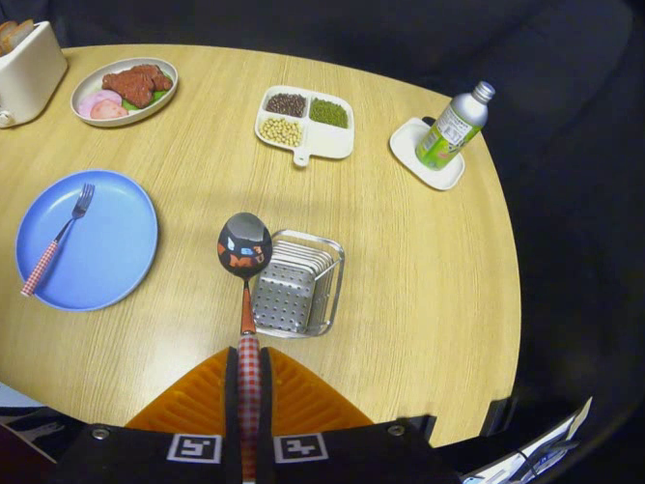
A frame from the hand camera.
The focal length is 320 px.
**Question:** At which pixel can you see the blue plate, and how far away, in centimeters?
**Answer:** (106, 257), 31.5 centimetres

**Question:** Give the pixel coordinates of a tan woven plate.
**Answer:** Not in frame

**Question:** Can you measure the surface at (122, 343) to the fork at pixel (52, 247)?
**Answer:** About 16.1 centimetres

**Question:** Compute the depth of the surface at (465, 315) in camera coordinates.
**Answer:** About 41.5 centimetres

